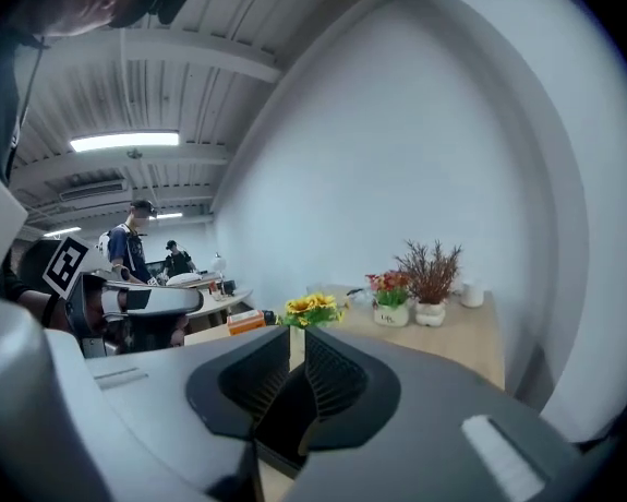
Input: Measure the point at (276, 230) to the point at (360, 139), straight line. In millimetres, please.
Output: about 1172 millimetres
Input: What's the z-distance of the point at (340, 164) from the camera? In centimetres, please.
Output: about 99 centimetres
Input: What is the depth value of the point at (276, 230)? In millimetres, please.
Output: about 1695 millimetres
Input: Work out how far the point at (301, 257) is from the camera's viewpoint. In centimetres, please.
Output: about 146 centimetres
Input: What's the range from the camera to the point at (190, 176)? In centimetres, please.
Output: about 269 centimetres
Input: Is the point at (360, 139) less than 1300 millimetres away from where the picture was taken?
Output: yes
